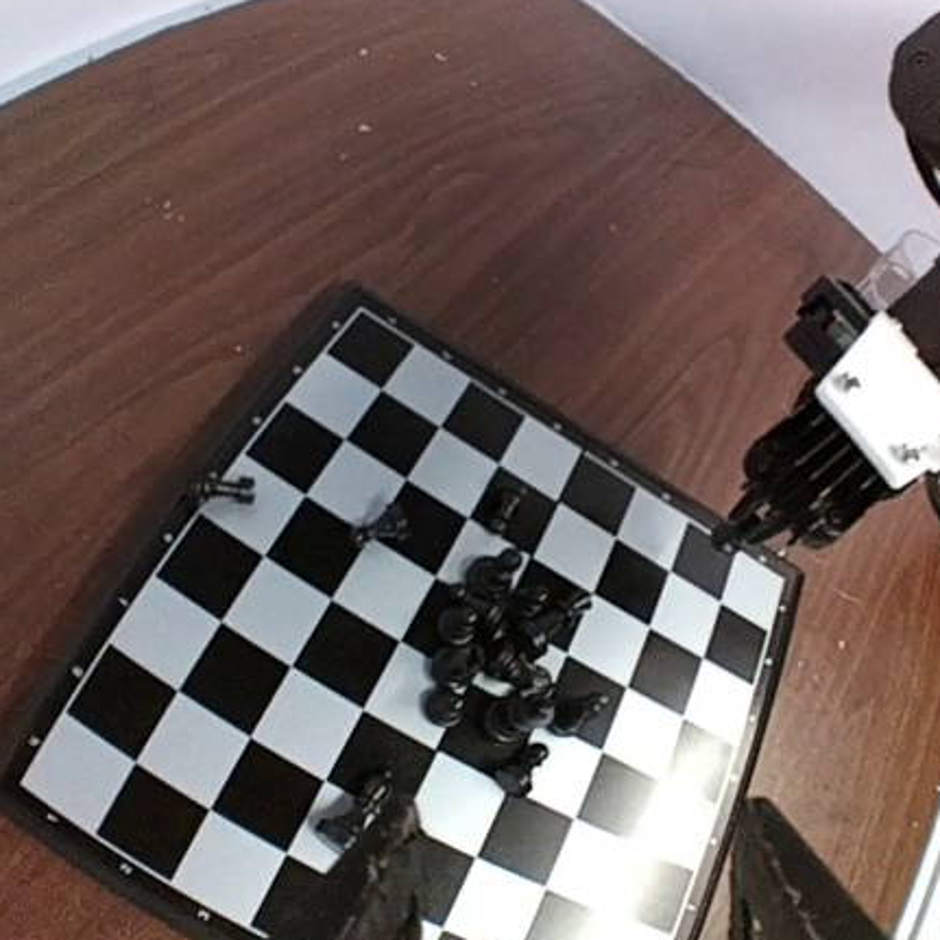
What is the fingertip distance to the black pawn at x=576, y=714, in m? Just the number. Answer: 0.192
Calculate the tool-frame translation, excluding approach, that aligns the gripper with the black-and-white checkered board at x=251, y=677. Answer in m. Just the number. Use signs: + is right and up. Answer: (-0.122, -0.091)
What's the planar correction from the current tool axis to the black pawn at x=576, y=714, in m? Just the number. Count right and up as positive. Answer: (-0.002, -0.122)
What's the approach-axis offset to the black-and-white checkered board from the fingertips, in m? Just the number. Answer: 0.127
